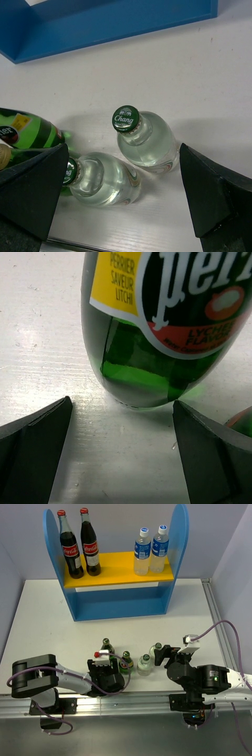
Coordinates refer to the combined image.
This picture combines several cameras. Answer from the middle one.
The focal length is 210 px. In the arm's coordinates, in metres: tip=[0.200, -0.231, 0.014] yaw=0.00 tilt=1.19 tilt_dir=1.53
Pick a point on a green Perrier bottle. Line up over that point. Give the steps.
Green Perrier bottle: pixel (172, 320)
Going straight down, the gripper lands at: (121, 403)
Error right in the image ≈ 0.010 m
Error up in the image ≈ 0.009 m
Image right, in the arm's axes = (cos(yaw), sin(yaw)) = (cos(0.00), sin(0.00)) = (1.000, 0.000)
Image up, in the arm's axes = (-sin(yaw), cos(yaw)) = (0.000, 1.000)
Move = error right × image right + error up × image up = 0.010 × (1.000, 0.000) + 0.009 × (0.000, 1.000) = (0.010, 0.009) m
Target = tip + move = (0.200, -0.231) + (0.010, 0.009) = (0.210, -0.222) m
Length of the move = √(0.010² + 0.009²) = 0.013 m
Lined up to begin with (within 0.02 m)? 0.013 < 0.02, so yes
